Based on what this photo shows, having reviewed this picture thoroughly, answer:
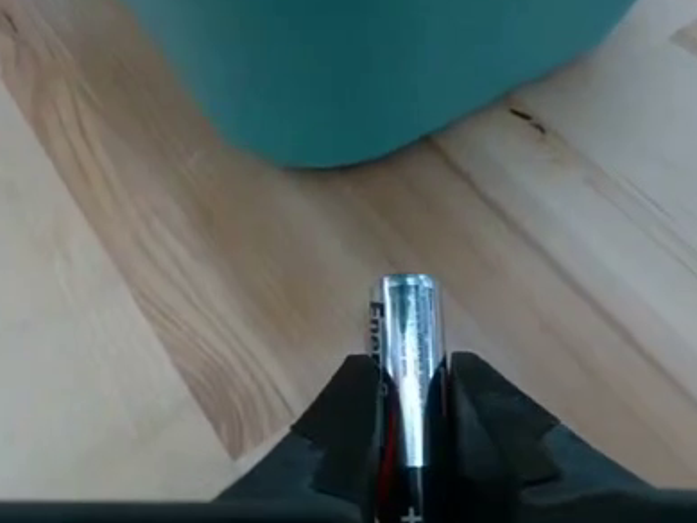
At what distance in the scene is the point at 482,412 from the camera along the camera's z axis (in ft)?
0.26

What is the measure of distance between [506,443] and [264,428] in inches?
1.65

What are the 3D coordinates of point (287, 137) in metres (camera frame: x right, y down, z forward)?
(-0.011, -0.022, 0.106)

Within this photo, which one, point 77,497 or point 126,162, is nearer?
point 77,497

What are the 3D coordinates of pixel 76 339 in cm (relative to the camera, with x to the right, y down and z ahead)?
(-4.8, 1.4, 10.0)

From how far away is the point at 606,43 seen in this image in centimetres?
13.8

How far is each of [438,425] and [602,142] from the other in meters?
0.07

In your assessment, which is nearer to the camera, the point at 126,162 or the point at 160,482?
the point at 160,482

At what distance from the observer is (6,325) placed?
3.97 inches

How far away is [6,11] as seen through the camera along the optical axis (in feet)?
0.44

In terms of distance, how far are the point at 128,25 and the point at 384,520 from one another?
0.388 feet

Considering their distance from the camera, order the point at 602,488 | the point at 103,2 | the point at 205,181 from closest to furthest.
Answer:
the point at 602,488 → the point at 205,181 → the point at 103,2

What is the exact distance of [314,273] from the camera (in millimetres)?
108

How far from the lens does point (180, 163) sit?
0.385 feet

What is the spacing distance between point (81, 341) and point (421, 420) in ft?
0.20

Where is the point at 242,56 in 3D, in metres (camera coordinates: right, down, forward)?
(-0.016, -0.031, 0.090)

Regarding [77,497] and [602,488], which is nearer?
[602,488]

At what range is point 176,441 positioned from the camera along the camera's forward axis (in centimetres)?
9.3

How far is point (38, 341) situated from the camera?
0.10 meters

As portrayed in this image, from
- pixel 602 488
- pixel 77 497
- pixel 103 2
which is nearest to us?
pixel 602 488

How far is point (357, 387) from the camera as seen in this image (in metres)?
0.09

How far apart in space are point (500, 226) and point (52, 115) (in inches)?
3.74

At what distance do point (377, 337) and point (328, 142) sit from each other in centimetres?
3.7
